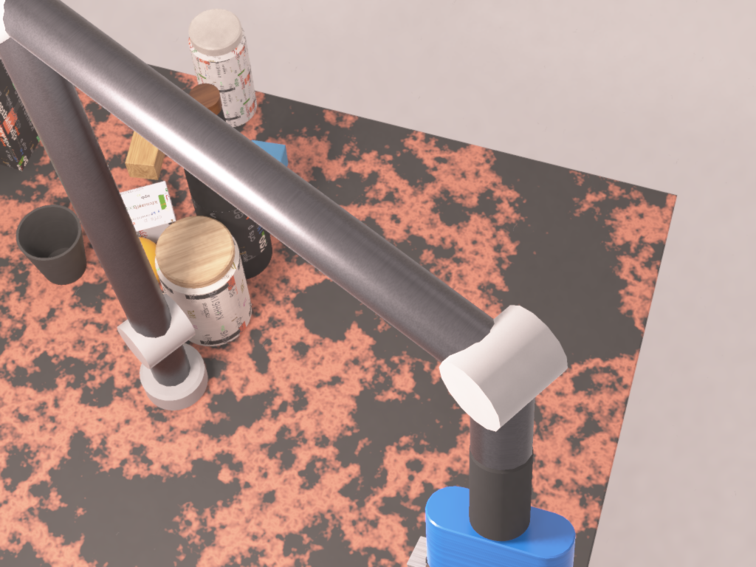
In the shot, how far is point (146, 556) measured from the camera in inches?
50.66

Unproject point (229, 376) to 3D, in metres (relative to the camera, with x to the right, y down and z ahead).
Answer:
(-0.166, 0.103, 1.384)

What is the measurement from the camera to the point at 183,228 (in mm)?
1303

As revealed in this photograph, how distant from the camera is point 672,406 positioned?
7.157 ft

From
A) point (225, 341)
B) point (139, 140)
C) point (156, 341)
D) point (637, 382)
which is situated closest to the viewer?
point (156, 341)

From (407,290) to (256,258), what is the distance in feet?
2.186

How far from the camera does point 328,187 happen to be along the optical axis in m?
1.502

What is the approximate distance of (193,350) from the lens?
1.361 m

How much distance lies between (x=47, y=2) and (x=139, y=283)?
36.5 cm

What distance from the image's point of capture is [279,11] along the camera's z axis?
2630 mm

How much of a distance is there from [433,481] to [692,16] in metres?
1.613

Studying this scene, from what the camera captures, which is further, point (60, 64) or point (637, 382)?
point (637, 382)

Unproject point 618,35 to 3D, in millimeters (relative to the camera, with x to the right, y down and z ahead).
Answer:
(500, -516, 2582)

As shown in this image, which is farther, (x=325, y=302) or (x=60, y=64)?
(x=325, y=302)

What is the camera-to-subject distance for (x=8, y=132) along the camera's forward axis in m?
1.461

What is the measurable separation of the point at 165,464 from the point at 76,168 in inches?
17.08

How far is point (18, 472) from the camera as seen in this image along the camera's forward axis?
1334 mm

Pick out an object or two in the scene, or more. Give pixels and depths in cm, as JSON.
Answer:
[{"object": "cup", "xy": [53, 240], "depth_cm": 144.8}]
